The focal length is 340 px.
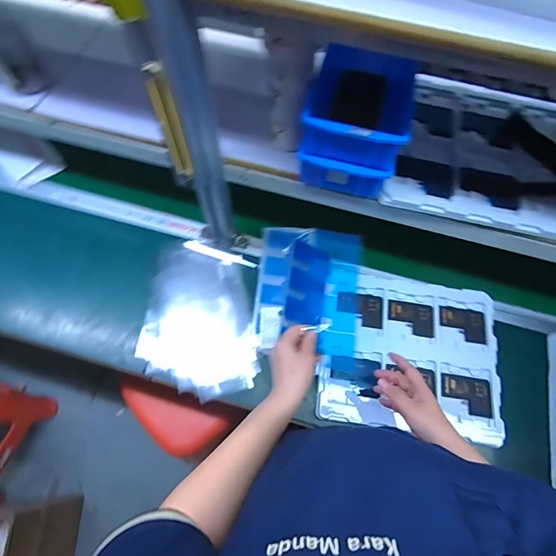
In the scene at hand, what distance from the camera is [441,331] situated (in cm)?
65.5

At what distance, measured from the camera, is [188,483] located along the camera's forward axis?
35.4 centimetres

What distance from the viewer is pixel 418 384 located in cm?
50.9

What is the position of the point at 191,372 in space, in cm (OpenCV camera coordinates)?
(-16.1, 17.5, 64.1)

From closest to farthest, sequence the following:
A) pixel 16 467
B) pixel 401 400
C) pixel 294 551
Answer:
pixel 294 551 < pixel 401 400 < pixel 16 467

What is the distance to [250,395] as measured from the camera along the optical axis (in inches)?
24.62

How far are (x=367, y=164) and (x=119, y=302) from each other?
0.545 meters

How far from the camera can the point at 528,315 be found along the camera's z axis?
69.0 centimetres

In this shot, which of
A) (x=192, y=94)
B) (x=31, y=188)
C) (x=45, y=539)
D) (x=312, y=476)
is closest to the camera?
(x=312, y=476)

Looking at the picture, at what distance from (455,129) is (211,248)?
49.2 centimetres

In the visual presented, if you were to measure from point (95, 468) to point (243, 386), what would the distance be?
92.3cm

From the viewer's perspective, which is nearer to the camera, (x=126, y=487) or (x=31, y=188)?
(x=31, y=188)

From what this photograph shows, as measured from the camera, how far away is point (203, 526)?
32.0cm

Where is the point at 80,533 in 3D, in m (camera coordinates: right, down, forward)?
(-0.627, 0.811, 1.095)

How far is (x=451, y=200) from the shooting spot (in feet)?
1.693

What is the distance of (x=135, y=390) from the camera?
0.858m

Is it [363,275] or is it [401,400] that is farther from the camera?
[363,275]

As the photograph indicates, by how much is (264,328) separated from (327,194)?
10.69 inches

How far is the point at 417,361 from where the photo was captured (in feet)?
2.080

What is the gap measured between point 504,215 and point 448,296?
0.213 meters

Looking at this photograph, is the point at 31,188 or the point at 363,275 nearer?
the point at 363,275

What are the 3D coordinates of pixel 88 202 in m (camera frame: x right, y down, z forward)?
(-0.430, -0.171, 0.782)

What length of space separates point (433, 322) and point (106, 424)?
3.898 ft
